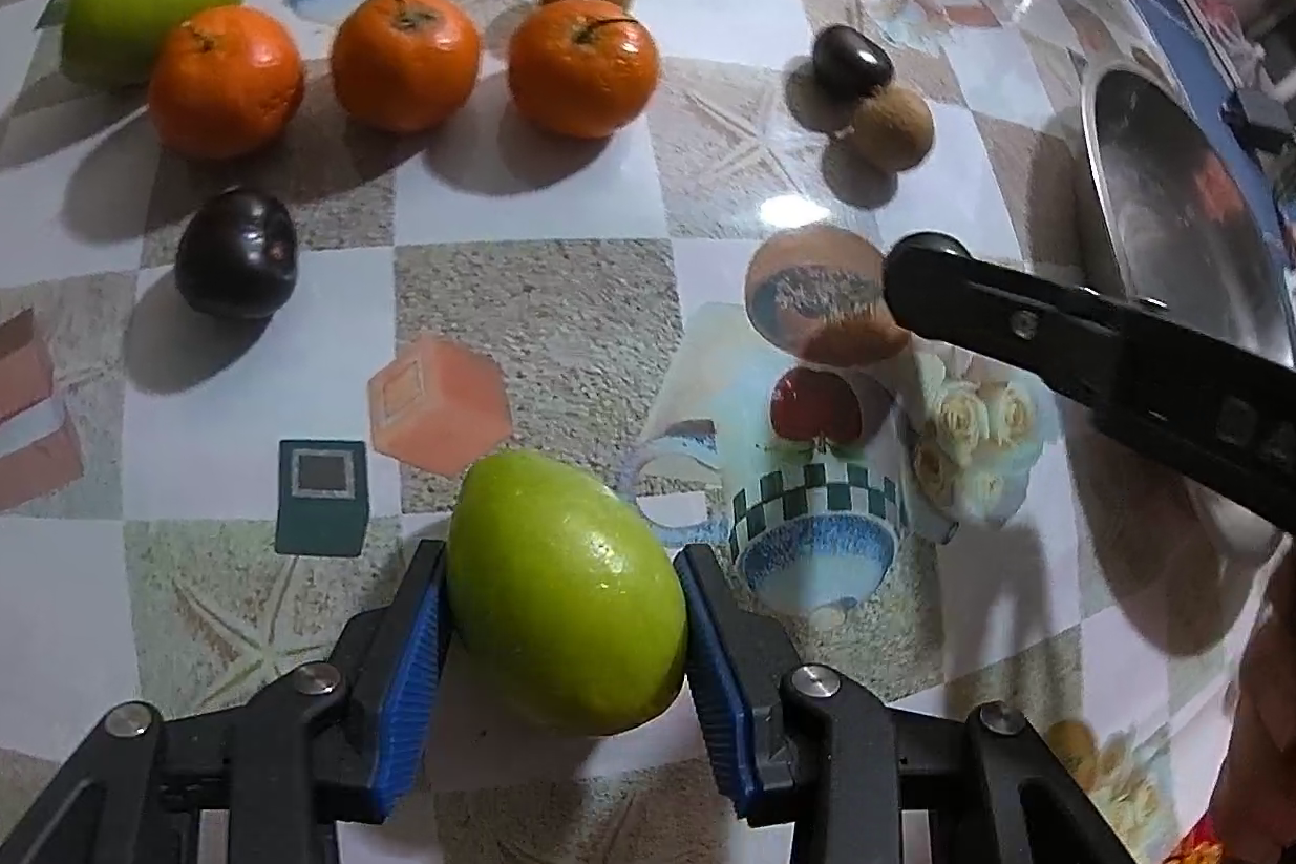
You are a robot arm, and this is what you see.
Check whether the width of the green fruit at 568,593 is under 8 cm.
Yes
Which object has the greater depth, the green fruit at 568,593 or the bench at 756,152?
The bench
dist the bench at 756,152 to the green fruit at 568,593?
Roughly 0.133 m
